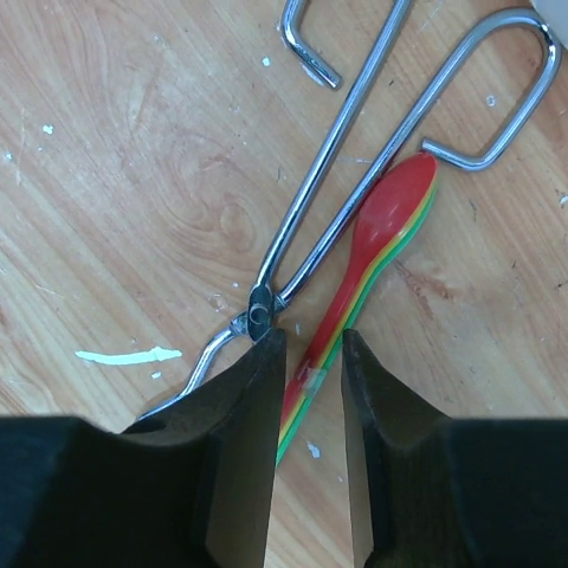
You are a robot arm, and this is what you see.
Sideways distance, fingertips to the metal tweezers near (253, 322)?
0.019 meters left

